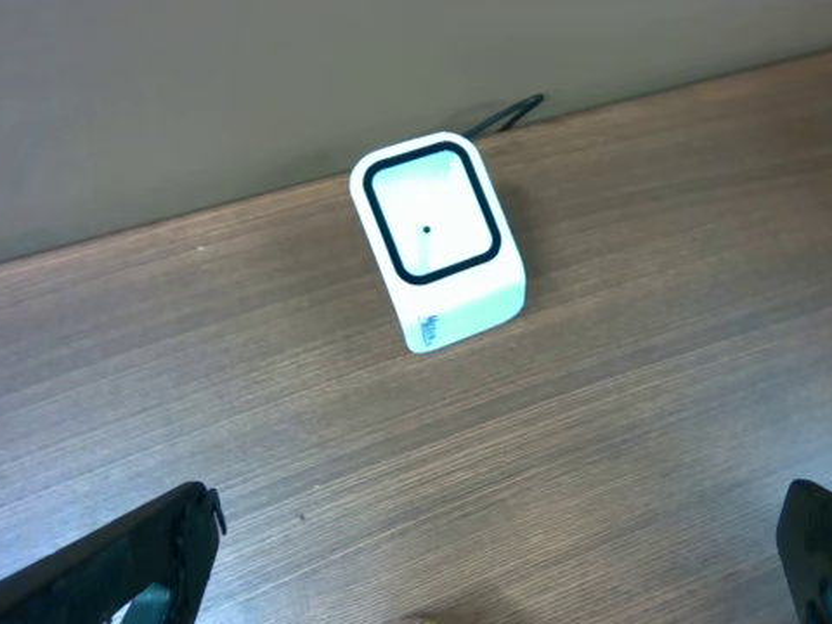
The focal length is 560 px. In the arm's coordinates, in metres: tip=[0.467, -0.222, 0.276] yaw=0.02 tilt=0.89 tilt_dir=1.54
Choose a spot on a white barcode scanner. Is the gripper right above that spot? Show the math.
White barcode scanner: pixel (420, 182)
Spot straight below the gripper: (469, 557)
Gap right in the picture ~ -0.040 m
Gap up in the picture ~ 0.221 m
Picture right, in the arm's axes = (cos(yaw), sin(yaw)) = (cos(0.02), sin(0.02)) = (1.000, 0.020)
Picture up, in the arm's axes = (-sin(yaw), cos(yaw)) = (-0.020, 1.000)
Move = gap right * picture right + gap up * picture up = -0.040 * (1.000, 0.020) + 0.221 * (-0.020, 1.000) = (-0.044, 0.220) m
Goal = tip + move = (0.467, -0.222) + (-0.044, 0.220) = (0.423, -0.002) m
Length of the move = sqrt((-0.044)**2 + 0.220**2) = 0.224 m
Lined up (within 0.02 m)? 0.224 >= 0.02, so no
